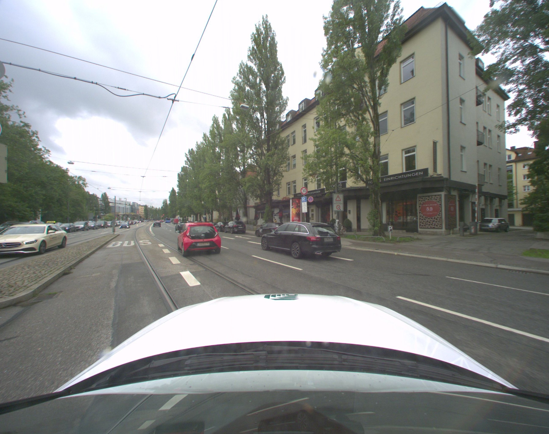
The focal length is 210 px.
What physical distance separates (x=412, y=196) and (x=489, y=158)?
1543 centimetres

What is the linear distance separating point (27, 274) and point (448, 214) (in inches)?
906

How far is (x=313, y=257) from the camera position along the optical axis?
7.45m

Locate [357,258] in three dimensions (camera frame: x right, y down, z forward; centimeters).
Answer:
(334, 165, 827)

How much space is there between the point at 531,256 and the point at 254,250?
1146 cm

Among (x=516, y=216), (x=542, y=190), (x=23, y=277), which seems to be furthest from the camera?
(x=516, y=216)

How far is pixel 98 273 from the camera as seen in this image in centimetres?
619

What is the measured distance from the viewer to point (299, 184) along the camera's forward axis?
33279 millimetres

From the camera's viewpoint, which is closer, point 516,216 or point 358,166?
point 358,166

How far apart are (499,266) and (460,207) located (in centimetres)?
1636

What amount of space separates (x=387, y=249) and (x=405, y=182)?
10.0 meters

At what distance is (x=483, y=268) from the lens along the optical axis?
22.2 ft

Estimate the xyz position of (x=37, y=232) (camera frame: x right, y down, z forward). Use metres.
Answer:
(-5.37, 0.34, 4.78)

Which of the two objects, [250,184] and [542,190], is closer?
[250,184]

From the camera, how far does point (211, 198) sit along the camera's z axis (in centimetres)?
4223

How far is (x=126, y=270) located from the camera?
6.41 m

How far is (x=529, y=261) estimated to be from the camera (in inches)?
283

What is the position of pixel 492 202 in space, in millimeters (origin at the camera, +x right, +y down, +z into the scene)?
(27287, -1778, 25285)

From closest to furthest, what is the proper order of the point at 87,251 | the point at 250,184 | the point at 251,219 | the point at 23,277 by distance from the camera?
1. the point at 23,277
2. the point at 87,251
3. the point at 250,184
4. the point at 251,219

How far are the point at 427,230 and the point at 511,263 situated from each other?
1143cm

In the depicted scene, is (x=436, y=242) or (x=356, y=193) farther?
(x=356, y=193)

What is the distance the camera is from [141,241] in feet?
51.8

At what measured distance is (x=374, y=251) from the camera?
34.4 ft
